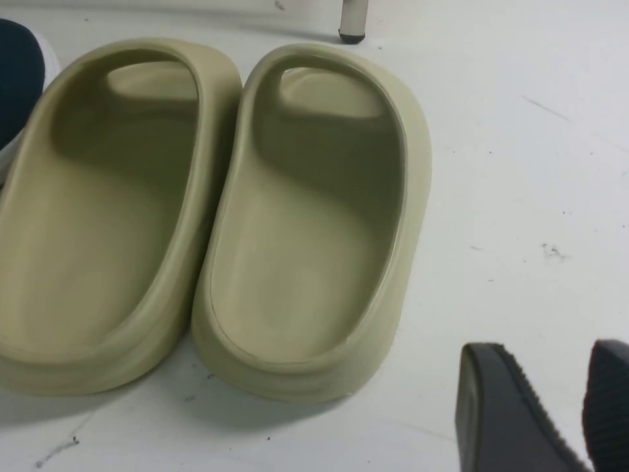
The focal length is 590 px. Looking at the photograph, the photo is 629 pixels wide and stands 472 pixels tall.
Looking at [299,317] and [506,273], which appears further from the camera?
[506,273]

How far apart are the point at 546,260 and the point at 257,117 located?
16.5cm

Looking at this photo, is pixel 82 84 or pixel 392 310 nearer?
pixel 392 310

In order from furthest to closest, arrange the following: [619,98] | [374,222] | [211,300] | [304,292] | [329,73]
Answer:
[619,98], [329,73], [374,222], [304,292], [211,300]

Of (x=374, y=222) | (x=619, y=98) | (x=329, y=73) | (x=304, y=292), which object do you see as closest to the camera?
(x=304, y=292)

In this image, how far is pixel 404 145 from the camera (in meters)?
0.279

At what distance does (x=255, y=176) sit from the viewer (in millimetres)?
291

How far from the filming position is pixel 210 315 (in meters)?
0.233

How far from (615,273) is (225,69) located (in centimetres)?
22.6

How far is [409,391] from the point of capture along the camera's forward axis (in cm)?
24.8

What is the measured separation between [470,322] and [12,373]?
0.194m

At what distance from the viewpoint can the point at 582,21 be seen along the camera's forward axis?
52.6cm

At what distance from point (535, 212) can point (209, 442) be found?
21.8 centimetres

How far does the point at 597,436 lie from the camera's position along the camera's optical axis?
111 millimetres

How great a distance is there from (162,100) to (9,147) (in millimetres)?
83

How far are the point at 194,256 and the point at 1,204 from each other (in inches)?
3.55

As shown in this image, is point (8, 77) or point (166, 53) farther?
point (8, 77)

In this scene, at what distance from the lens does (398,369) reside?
25.6 centimetres

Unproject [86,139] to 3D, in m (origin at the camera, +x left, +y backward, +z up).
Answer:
(0.119, -0.311, 0.050)

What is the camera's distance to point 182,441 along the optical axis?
8.96 inches

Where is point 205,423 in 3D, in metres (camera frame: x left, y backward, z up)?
(0.043, -0.234, -0.074)

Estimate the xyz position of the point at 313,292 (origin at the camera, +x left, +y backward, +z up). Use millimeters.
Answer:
(0, -258, -25)

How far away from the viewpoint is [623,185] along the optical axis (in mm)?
355
